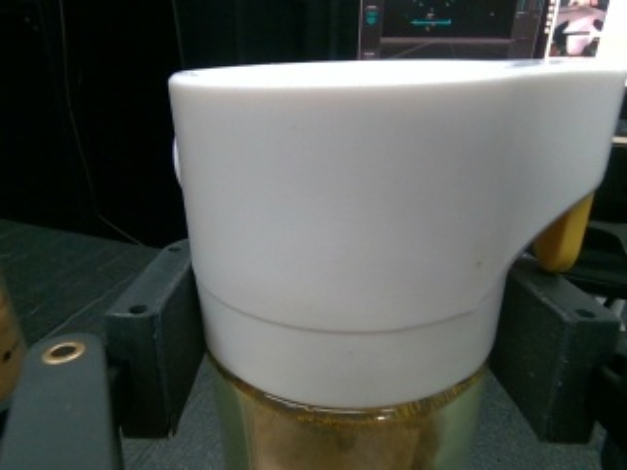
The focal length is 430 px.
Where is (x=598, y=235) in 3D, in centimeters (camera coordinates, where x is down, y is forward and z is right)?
(0.3, 143.2, 94.9)

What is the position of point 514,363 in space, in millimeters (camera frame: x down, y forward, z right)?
(24, 80, 37)

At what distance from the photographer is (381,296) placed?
5.8cm

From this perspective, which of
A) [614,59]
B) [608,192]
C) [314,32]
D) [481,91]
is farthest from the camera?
[314,32]

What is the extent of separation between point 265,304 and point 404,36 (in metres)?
1.844

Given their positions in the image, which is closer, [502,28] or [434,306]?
[434,306]

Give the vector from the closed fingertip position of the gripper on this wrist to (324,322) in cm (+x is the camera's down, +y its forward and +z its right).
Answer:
(0.4, -5.3, -0.5)

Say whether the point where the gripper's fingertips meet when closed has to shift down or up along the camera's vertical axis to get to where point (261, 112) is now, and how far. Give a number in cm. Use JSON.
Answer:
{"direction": "up", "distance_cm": 2.3}

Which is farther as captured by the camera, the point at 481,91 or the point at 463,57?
the point at 463,57

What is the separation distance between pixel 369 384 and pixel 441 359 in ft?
0.039

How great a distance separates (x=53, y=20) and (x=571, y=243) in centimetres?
130.8

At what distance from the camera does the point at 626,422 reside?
6.2cm

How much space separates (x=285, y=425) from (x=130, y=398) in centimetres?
2.6

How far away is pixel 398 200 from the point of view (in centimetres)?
5.2

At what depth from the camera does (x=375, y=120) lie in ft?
0.157

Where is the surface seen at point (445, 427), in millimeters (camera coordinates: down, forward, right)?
(33, 73, 23)

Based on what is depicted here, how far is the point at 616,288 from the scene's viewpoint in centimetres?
117.2

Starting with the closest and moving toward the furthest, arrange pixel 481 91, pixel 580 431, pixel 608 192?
1. pixel 481 91
2. pixel 580 431
3. pixel 608 192

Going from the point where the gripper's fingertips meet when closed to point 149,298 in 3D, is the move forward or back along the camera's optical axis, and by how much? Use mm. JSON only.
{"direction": "back", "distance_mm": 42}

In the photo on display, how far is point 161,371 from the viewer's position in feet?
0.225

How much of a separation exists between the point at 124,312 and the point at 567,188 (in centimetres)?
7.1

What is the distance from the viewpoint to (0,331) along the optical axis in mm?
154

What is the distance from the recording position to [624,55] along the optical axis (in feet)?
4.690

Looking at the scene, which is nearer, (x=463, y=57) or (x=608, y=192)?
(x=608, y=192)

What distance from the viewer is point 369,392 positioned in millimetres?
65

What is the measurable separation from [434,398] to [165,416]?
0.045m

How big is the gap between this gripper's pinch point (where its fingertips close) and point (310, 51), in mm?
2113
